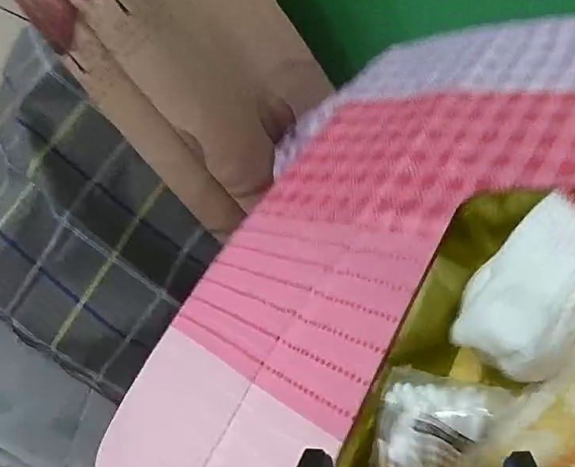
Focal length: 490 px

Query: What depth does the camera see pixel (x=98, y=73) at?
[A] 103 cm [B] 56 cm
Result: B
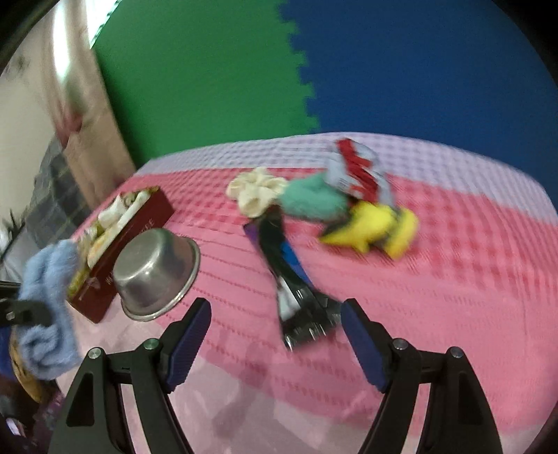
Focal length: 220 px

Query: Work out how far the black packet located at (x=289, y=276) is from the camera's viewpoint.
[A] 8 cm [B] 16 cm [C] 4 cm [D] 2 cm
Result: B
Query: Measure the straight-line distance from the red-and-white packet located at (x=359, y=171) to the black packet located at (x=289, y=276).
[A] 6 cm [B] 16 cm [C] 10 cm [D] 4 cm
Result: B
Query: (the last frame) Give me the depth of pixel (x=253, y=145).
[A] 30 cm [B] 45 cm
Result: B
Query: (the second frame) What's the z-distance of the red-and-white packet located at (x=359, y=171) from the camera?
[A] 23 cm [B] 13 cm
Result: A
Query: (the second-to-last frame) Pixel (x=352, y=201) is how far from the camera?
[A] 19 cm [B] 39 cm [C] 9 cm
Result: B
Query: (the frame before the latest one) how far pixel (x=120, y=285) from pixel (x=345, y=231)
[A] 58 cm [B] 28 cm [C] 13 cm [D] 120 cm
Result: A
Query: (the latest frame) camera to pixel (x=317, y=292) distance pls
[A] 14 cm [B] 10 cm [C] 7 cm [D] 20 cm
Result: A
